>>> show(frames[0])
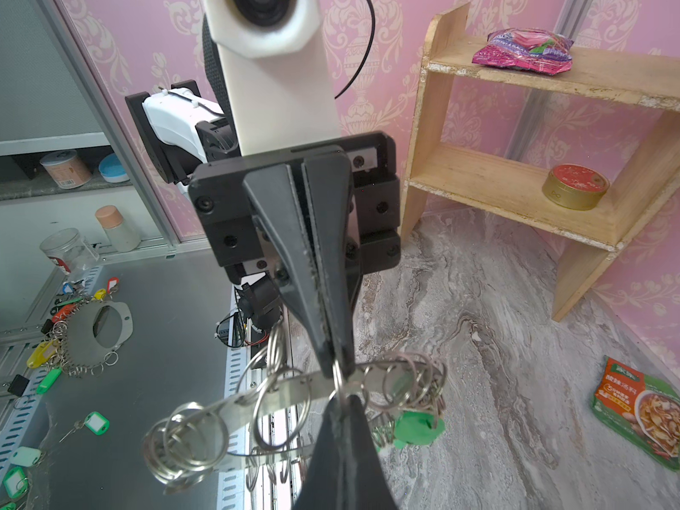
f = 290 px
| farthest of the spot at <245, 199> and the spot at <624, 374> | spot at <624, 374> |
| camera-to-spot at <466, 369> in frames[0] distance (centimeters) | 56.7 |
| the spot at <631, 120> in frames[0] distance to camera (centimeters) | 56.8 |
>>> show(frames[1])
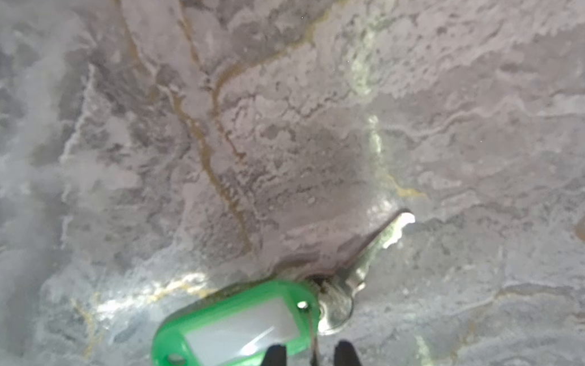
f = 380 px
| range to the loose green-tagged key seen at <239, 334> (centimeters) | 10.9 |
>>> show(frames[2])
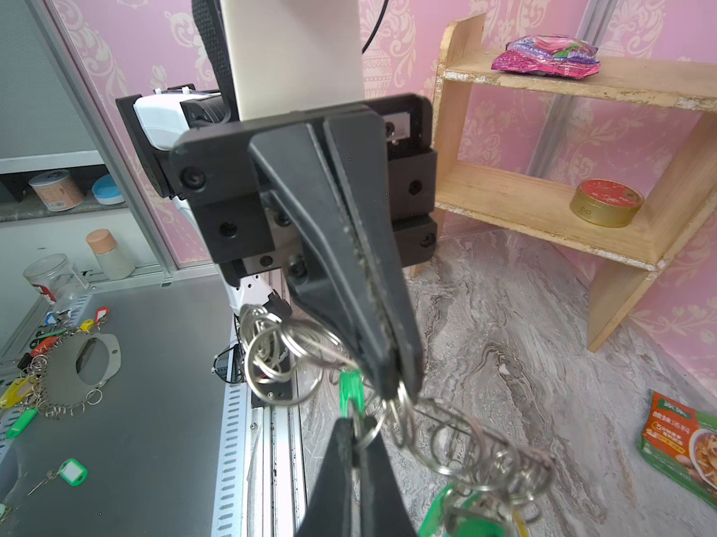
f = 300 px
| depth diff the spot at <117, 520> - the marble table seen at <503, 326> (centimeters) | -23.2 |
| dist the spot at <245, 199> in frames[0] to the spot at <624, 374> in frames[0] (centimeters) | 75.0 |
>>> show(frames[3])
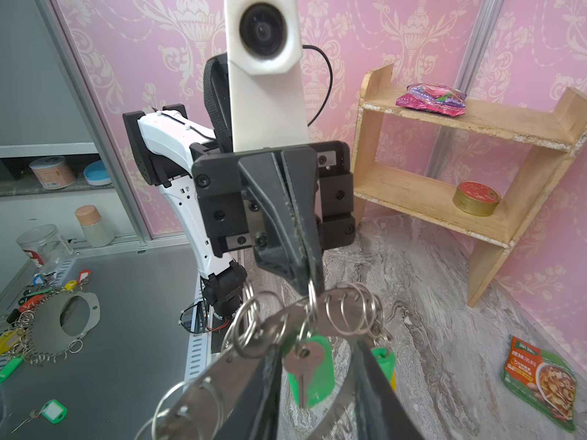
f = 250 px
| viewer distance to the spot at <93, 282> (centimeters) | 71.5 |
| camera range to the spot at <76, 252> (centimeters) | 79.9 |
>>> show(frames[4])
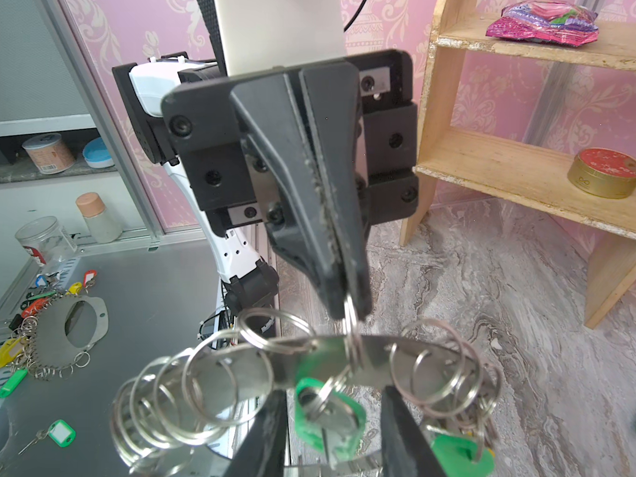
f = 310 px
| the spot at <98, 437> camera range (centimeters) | 51.0 |
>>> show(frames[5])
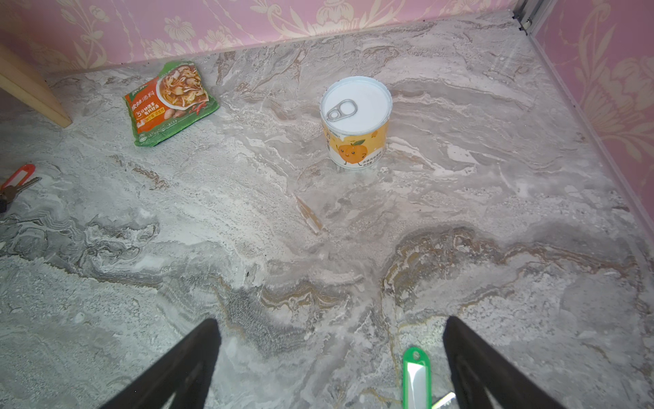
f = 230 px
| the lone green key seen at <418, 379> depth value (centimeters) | 18.8 |
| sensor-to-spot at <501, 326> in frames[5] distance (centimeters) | 19.8 |
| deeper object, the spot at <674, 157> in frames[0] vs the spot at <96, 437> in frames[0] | spot at <96, 437> in frames[0] |
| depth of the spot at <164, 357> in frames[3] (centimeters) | 56.3 |
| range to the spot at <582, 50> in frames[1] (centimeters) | 8.7 |
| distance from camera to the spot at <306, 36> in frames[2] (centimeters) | 10.4 |
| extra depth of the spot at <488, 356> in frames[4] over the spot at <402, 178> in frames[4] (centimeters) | 42.0 |
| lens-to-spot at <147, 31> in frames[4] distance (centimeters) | 57.5 |
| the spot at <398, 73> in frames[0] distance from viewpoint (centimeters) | 65.3 |
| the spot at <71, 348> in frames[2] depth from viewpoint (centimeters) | 60.0 |
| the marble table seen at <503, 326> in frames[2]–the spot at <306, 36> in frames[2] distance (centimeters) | 67.2 |
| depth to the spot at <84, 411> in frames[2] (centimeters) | 52.6 |
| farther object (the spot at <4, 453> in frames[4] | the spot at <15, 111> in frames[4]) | spot at <15, 111> in frames[4] |
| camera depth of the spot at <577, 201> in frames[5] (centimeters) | 23.3 |
